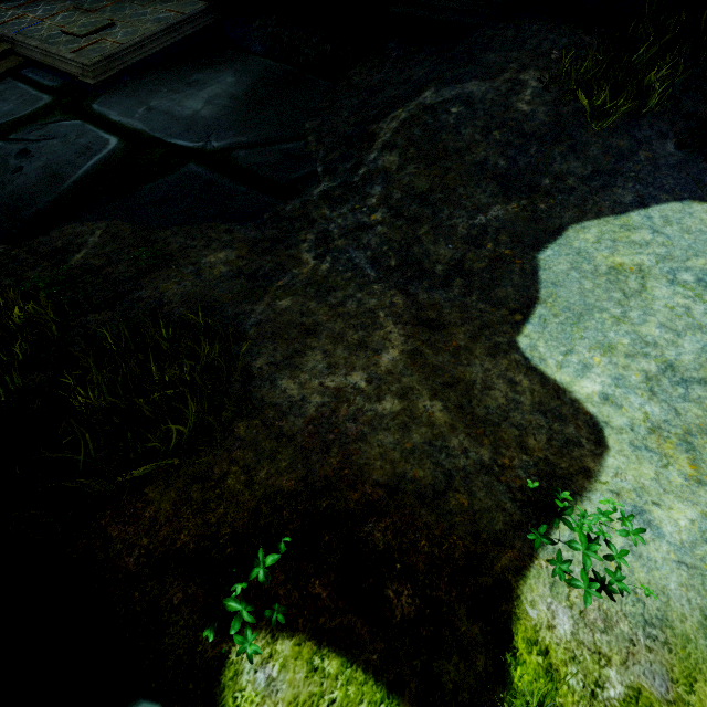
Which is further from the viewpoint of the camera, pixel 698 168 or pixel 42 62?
pixel 42 62

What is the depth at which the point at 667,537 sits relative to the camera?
1.99 m

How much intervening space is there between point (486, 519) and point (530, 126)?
4230mm

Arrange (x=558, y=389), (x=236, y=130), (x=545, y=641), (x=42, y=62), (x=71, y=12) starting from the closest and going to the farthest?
(x=545, y=641) < (x=558, y=389) < (x=236, y=130) < (x=42, y=62) < (x=71, y=12)

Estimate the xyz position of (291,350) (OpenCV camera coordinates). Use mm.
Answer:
(-536, -24, 3037)

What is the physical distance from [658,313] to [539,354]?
43.8 inches

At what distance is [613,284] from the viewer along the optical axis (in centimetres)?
313

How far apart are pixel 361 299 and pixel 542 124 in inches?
117

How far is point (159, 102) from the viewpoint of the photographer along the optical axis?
6.17 metres

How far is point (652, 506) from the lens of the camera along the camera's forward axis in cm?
211

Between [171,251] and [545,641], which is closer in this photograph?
[545,641]

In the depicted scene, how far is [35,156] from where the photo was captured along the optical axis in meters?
5.57

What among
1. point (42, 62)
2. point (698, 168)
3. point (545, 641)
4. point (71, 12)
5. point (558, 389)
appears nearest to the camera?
point (545, 641)

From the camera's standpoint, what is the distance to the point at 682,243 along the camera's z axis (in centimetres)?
327

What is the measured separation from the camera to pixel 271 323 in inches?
129

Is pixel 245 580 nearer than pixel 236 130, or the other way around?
pixel 245 580

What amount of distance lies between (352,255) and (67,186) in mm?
4518

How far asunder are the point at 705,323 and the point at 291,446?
342cm

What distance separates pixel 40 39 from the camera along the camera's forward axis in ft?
24.1

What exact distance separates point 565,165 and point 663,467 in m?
3.22

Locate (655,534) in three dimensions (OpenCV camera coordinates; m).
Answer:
(1.71, 1.02, 2.00)

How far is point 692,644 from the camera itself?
1.67 m

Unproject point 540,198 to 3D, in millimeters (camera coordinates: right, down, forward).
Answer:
(1987, -1647, 3752)
